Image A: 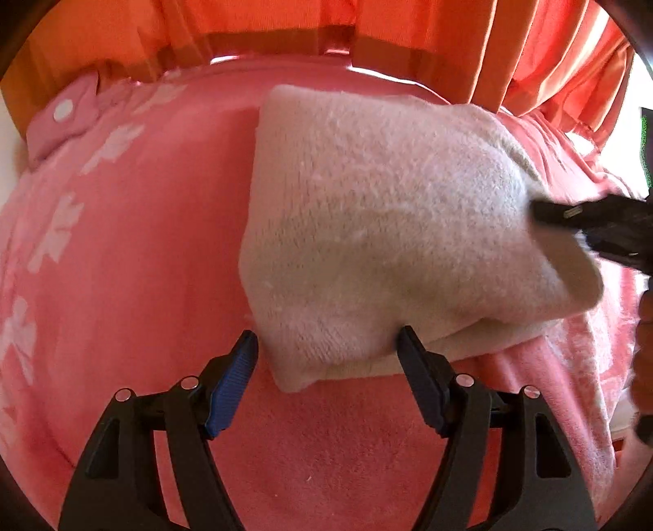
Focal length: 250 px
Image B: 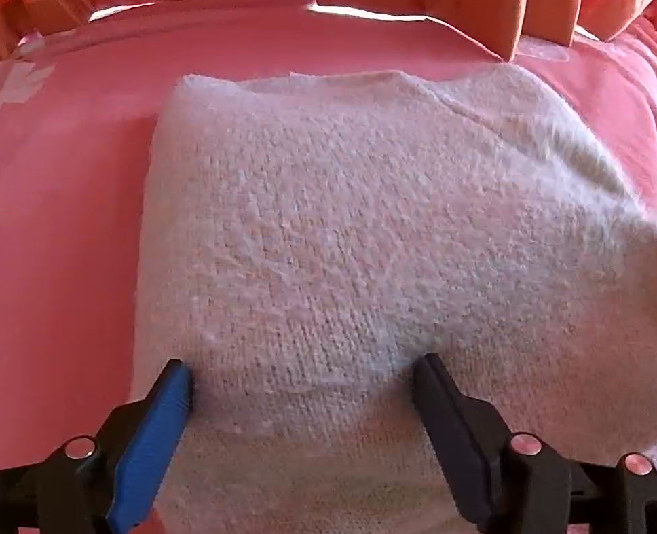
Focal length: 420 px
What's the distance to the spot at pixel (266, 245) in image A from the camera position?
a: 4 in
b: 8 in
a
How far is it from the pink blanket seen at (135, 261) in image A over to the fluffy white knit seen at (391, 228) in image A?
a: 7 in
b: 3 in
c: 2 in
a
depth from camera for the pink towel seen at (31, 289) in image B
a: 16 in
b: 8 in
b
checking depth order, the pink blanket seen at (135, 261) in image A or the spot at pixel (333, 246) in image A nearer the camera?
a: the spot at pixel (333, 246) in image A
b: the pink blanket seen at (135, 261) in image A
a
